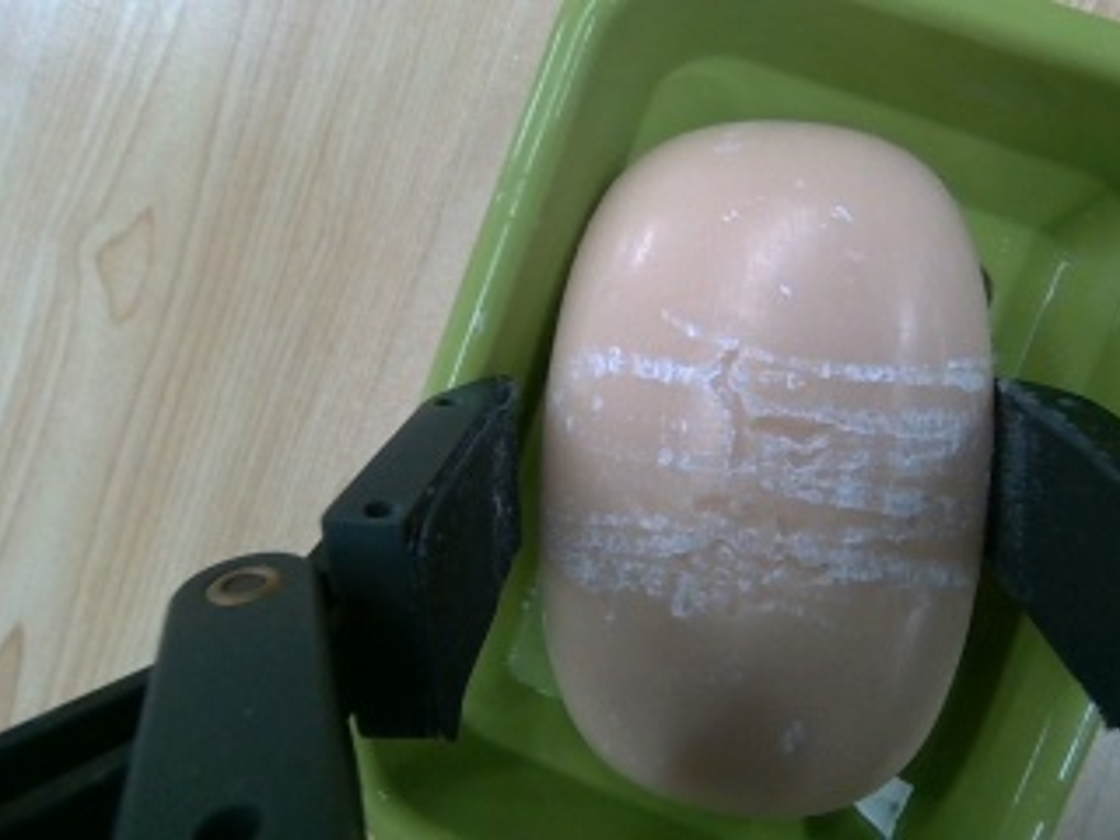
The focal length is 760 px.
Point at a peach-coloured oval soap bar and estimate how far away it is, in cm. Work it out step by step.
Pixel: (768, 428)
Opposite edges: (543, 462), (984, 474)
Size in the image = √((984 - 543)² + (474 - 462)²) = 441 px
Physical size ≈ 4.8 cm
Depth = focal length · physical size / size in the image = 760 · 4.8 / 441 = 8.3 cm
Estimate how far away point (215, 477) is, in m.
0.141
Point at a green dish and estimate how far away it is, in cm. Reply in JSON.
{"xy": [1107, 145], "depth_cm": 9.7}
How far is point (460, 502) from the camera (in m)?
0.075
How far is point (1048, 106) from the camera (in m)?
0.094
